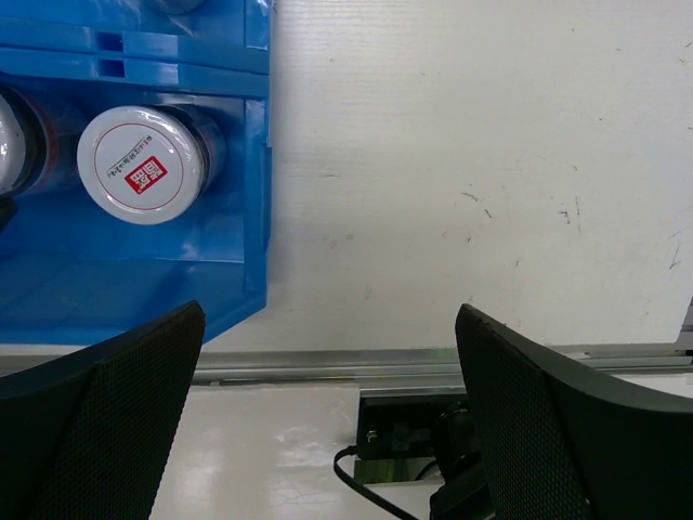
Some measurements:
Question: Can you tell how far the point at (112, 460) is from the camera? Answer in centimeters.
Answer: Approximately 9.2 centimeters

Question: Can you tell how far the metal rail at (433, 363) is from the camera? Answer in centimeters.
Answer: Approximately 39.9 centimeters

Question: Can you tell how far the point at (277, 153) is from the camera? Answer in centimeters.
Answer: Approximately 31.6 centimeters

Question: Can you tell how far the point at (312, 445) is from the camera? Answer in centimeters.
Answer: Approximately 41.2 centimeters

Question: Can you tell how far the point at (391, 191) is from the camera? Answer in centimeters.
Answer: Approximately 33.5 centimeters

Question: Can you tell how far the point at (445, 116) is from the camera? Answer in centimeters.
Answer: Approximately 31.7 centimeters

